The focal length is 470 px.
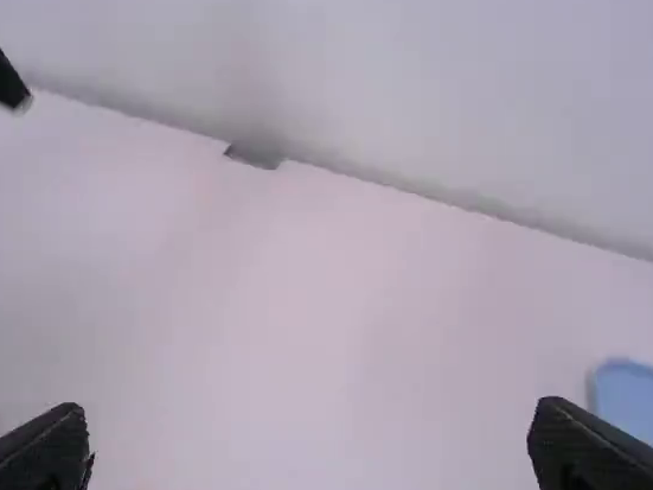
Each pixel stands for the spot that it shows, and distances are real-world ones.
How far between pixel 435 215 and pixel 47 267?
0.377m

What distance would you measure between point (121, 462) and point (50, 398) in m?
0.070

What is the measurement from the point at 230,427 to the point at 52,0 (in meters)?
0.532

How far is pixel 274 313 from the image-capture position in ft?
1.243

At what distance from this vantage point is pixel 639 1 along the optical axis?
0.382 metres

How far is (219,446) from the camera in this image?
0.295 metres

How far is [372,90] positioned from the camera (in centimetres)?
49.0

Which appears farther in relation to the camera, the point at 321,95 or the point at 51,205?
the point at 321,95

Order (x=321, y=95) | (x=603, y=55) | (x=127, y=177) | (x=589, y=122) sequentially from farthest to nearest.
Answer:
1. (x=321, y=95)
2. (x=127, y=177)
3. (x=589, y=122)
4. (x=603, y=55)

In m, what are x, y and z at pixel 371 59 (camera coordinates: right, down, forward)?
(0.045, -0.185, 0.470)

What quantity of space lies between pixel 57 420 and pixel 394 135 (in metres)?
0.474

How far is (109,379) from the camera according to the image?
317 mm

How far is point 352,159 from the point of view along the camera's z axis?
1.798 feet

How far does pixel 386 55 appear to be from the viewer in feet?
1.521

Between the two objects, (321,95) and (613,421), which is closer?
(613,421)

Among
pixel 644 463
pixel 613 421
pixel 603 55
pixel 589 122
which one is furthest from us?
pixel 589 122

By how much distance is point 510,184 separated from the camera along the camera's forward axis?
0.510 m

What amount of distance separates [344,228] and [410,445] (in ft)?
0.723

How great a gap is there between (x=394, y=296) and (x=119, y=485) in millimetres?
253

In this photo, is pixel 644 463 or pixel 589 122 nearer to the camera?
pixel 644 463

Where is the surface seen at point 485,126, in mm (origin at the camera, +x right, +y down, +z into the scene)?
(161, -120, 479)

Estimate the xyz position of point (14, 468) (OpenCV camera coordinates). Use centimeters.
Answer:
(-4.9, 3.5, 6.9)

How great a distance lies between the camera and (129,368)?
0.325m
